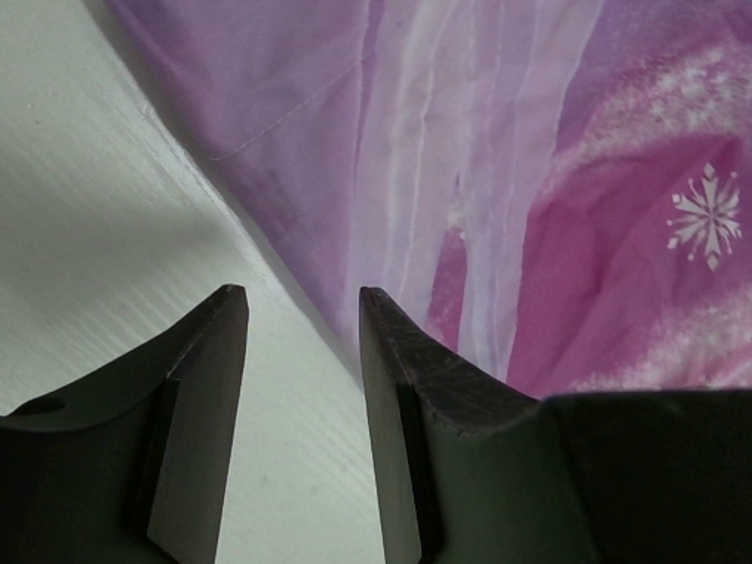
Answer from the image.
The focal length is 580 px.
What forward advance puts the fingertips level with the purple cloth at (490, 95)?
8.3 cm

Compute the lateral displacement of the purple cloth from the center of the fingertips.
6.5 cm right

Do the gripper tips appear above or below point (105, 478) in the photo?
above

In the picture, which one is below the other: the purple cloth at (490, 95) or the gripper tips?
the gripper tips

